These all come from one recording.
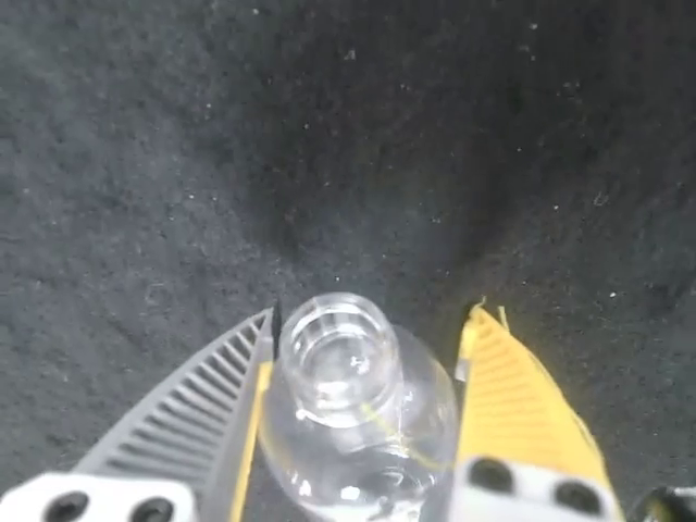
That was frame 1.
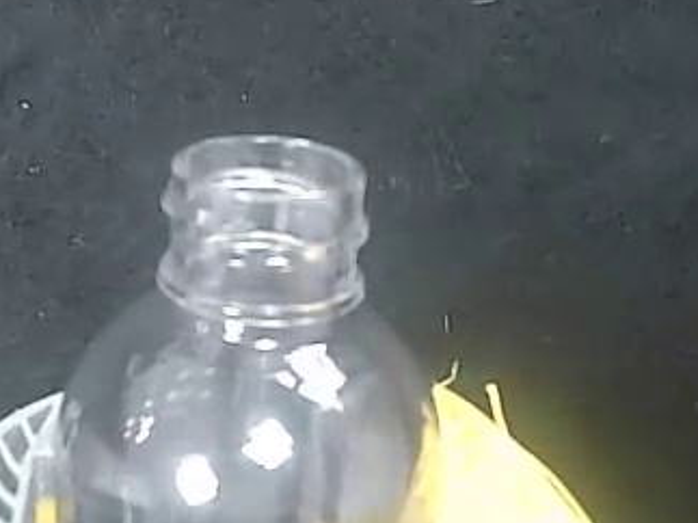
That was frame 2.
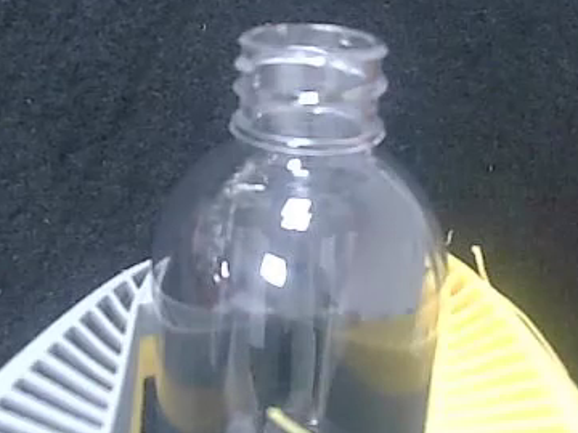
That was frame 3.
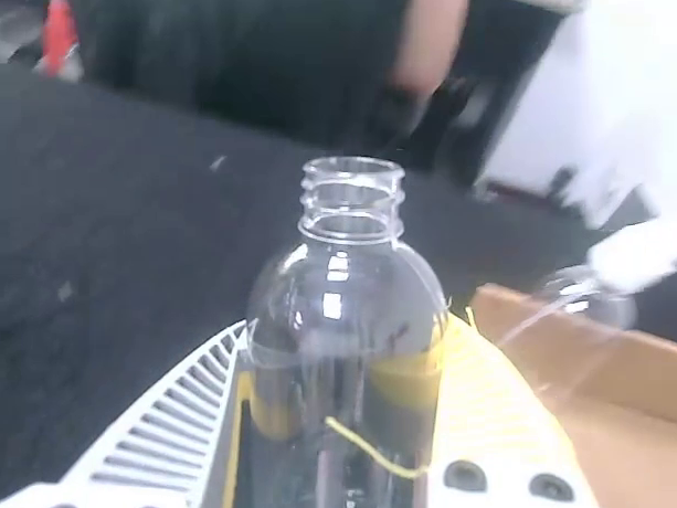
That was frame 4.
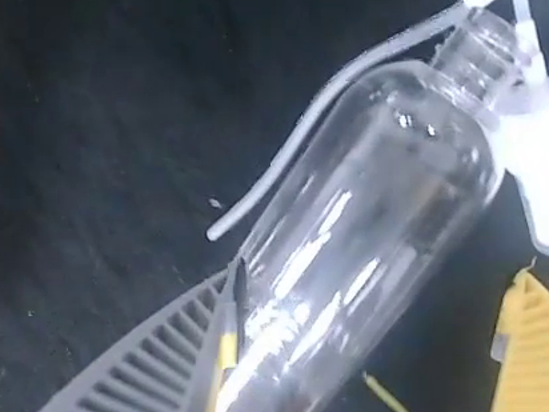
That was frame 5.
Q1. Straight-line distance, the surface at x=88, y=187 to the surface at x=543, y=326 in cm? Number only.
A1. 13.2

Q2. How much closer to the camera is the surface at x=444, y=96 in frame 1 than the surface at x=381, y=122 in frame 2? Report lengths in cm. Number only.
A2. 7.8

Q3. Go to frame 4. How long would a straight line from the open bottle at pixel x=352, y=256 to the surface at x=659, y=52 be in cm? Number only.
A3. 160.6

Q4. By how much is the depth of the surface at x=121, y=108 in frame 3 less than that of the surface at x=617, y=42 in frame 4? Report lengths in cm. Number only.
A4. 124.9

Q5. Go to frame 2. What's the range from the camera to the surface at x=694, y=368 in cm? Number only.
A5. 20.7

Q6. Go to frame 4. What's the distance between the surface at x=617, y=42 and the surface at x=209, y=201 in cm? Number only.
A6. 150.8

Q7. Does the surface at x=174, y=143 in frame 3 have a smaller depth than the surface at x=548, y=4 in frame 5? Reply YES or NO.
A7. NO.

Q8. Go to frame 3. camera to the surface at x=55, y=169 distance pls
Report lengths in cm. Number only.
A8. 17.5

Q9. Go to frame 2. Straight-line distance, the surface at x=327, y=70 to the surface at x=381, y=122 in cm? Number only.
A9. 1.5

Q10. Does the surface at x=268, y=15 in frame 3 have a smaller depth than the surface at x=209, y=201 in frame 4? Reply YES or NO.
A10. YES.

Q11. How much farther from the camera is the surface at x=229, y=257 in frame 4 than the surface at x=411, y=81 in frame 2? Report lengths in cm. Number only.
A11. 11.0

